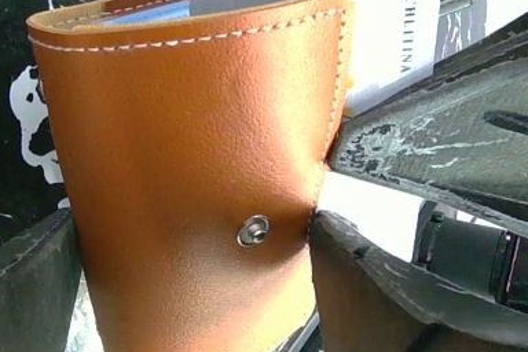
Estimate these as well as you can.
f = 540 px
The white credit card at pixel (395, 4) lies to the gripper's right.
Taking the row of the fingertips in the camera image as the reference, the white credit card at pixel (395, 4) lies above it.
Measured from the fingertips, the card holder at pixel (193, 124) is 0.05 m away.
